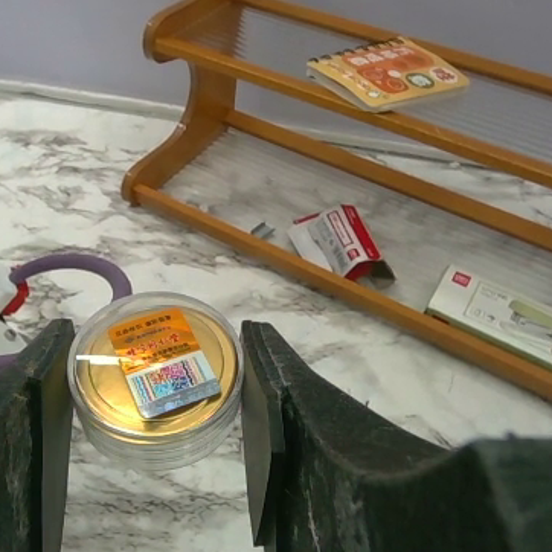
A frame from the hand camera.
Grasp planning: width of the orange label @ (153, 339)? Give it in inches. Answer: 0.7in.
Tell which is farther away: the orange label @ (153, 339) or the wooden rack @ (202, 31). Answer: The wooden rack.
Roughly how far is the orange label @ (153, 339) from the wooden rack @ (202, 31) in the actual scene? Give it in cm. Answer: 45.6cm.
